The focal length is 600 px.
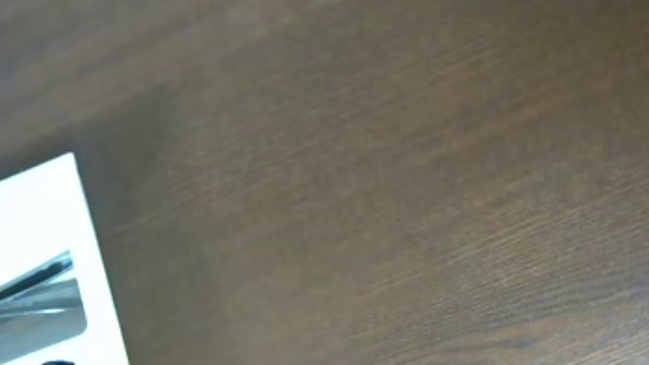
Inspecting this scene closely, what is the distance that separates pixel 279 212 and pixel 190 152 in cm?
8.1

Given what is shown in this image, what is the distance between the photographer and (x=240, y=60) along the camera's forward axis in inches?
17.80

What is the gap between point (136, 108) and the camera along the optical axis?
0.460 meters

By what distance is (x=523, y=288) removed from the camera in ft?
1.237

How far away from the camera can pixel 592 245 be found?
37.4 centimetres

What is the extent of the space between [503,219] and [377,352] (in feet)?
0.391

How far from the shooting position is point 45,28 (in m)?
0.492

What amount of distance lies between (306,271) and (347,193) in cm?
5.9

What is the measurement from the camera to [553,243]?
37.9cm

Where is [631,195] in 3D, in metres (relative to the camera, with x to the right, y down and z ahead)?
(0.199, 0.008, 0.376)

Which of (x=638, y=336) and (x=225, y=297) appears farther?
(x=225, y=297)

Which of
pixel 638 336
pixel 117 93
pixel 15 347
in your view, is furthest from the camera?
pixel 117 93

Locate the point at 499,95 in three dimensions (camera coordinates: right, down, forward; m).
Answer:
(0.122, -0.060, 0.408)

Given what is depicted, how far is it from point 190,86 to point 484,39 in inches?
8.61

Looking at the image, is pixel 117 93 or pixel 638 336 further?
pixel 117 93

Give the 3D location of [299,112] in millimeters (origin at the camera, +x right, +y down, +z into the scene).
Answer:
(-17, -51, 434)

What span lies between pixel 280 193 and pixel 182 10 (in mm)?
169

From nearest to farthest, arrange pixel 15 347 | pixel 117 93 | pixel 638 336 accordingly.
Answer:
pixel 638 336 → pixel 15 347 → pixel 117 93

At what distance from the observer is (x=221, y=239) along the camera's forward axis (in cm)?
42.4

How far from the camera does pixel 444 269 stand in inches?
15.34

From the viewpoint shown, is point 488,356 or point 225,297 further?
point 225,297

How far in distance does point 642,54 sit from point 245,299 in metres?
0.317

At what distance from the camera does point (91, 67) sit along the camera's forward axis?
0.475 meters
